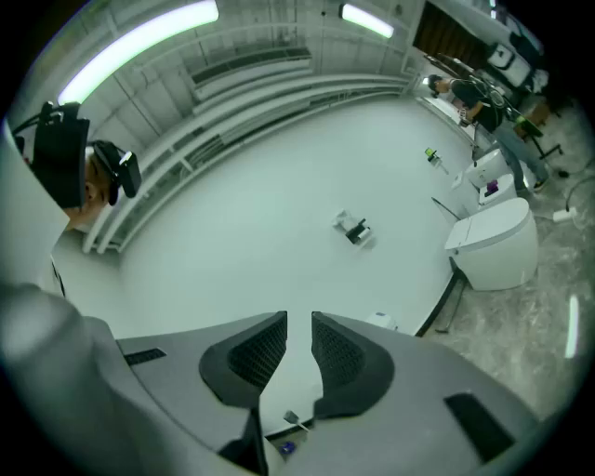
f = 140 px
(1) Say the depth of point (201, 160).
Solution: Approx. 67.9 cm
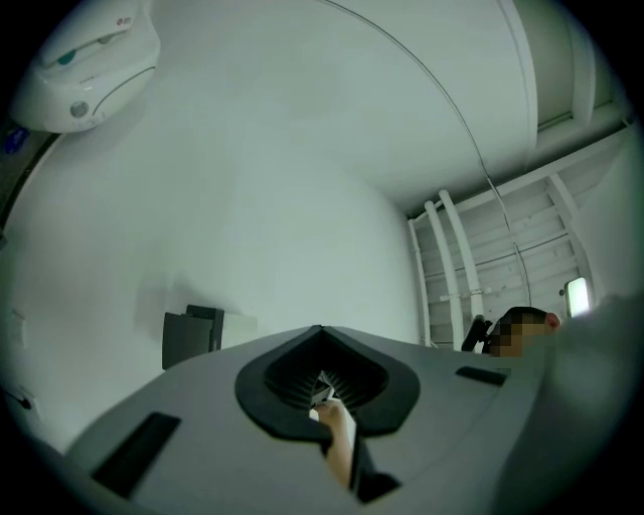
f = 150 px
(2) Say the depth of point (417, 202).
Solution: Approx. 115.2 cm
